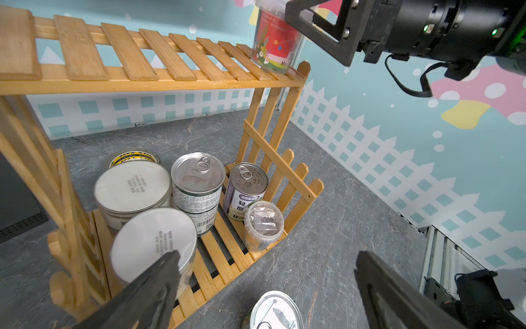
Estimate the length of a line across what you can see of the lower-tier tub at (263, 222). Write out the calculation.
Physical size: about 6.7 cm
Edges: (244, 226), (283, 227)
Size in pixels = sqrt((283 - 244)^2 + (227 - 226)^2) = 39 px
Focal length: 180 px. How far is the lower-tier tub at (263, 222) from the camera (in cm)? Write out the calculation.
Depth = focal length * physical size / size in pixels = 180 * 6.7 / 39 = 30.9 cm
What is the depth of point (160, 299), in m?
0.086
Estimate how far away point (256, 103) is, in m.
0.361
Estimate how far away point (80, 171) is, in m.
0.354
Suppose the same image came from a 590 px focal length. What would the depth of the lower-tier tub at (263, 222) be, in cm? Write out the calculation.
Depth = focal length * physical size / size in pixels = 590 * 6.7 / 39 = 101.4 cm
